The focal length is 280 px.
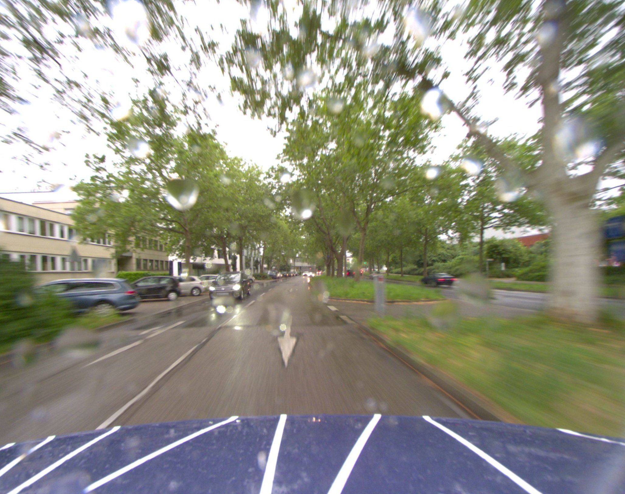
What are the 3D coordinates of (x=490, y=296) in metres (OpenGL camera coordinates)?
(11.21, -3.30, -18.87)

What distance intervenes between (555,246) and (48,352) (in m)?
11.2

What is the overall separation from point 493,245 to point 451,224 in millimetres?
7922

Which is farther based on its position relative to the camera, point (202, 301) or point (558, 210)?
point (202, 301)

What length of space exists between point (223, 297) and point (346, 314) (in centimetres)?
716

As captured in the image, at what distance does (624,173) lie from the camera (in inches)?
786

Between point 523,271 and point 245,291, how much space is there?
3161 cm

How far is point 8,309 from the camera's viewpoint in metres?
5.17

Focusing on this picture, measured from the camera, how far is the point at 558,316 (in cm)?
631

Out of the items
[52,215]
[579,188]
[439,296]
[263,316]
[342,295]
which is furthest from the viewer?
[52,215]

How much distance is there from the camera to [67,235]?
22.6m

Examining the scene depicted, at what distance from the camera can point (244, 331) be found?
7314 millimetres

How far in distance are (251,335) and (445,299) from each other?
12938mm

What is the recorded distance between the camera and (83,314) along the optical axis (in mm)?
8573

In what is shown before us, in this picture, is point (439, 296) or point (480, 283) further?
point (480, 283)

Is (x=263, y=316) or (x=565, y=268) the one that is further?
(x=263, y=316)

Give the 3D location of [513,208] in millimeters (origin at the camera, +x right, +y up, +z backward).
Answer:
(18925, 3441, -29326)

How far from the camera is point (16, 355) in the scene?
4.89 meters

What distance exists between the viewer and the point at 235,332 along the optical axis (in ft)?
23.9

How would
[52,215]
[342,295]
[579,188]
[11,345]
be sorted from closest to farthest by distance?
[11,345] → [579,188] → [342,295] → [52,215]

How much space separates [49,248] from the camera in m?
20.6

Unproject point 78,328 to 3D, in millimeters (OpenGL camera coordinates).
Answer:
(-6676, -2299, -7025)

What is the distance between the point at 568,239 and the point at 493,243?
130 feet
